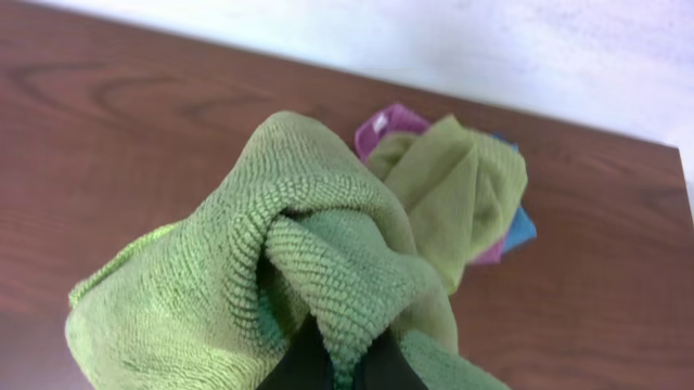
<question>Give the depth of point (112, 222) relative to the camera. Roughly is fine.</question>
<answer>roughly 37 cm</answer>
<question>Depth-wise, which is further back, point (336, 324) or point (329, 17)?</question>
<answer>point (329, 17)</answer>
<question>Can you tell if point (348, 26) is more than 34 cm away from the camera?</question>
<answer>yes</answer>
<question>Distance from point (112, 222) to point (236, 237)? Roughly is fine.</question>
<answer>roughly 37 cm</answer>
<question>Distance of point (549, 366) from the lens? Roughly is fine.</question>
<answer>roughly 39 cm</answer>
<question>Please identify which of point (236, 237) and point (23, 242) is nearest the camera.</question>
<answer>point (236, 237)</answer>
